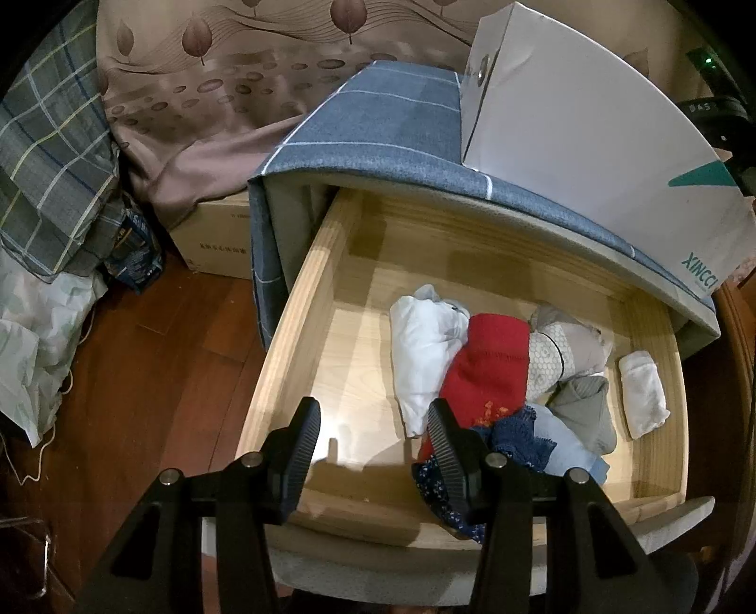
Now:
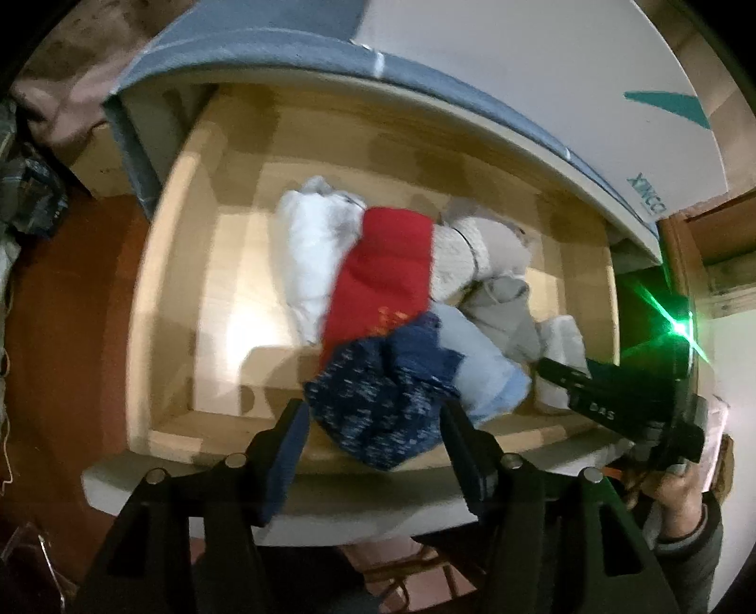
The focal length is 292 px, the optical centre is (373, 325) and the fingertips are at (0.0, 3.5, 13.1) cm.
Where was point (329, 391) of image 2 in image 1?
[438, 469]
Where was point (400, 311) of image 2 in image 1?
[502, 406]
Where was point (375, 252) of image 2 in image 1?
[481, 354]
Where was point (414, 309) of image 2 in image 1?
[513, 404]
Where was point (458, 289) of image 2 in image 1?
[547, 389]
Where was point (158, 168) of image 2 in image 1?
[283, 255]
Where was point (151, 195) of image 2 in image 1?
[271, 279]
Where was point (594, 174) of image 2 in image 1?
[655, 265]
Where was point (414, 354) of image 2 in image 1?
[513, 442]
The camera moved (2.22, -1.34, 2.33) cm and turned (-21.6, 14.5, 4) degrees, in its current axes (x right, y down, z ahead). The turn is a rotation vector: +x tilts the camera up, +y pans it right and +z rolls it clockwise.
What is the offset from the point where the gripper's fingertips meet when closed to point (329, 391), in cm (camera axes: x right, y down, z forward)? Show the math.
Match in image 1: (438, 469)
Lens distortion: too large to triangulate
Estimated depth ~ 14.5 cm
Right of the camera = (x - centre x) * depth / focal length = (329 - 373) * 14.5 / 292 = -2.2 cm
Down from the camera = (y - centre y) * depth / focal length = (391 - 325) * 14.5 / 292 = 3.3 cm
From the fingertips = (right, down, depth) - fingertips = (-2.2, 3.3, 14.5) - (0.0, 3.5, 13.1) = (-2.2, -0.2, 1.4) cm
Between the fingers? maybe
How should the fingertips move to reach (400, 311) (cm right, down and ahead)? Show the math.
Match in image 1: (502, 406)
Lens distortion: too large to triangulate
Estimated depth ~ 17.0 cm
Right of the camera = (x - centre x) * depth / focal length = (400 - 373) * 17.0 / 292 = 1.6 cm
Down from the camera = (y - centre y) * depth / focal length = (311 - 325) * 17.0 / 292 = -0.8 cm
From the fingertips = (right, down, depth) - fingertips = (1.6, -0.8, 17.0) - (0.0, 3.5, 13.1) = (1.6, -4.3, 3.9) cm
Between the fingers? no
